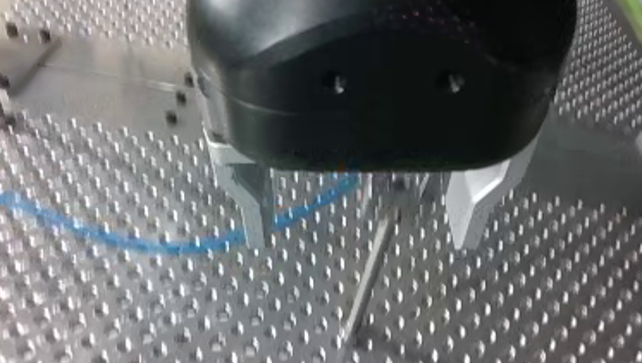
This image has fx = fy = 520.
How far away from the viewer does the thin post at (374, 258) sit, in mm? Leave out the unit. 269
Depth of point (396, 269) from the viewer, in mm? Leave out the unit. 359
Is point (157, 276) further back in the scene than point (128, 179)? nope
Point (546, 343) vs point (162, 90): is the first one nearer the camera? yep
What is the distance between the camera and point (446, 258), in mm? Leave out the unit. 376
